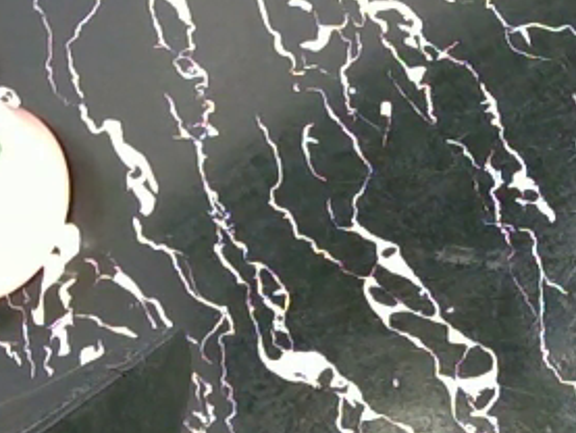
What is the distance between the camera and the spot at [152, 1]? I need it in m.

About 0.419 meters

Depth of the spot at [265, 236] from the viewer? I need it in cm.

About 37.8 centimeters

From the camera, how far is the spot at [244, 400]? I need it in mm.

About 368 millimeters

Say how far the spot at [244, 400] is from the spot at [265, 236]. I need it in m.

About 0.074 meters

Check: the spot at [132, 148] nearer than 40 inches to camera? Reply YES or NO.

YES

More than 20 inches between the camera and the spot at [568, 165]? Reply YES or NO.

NO

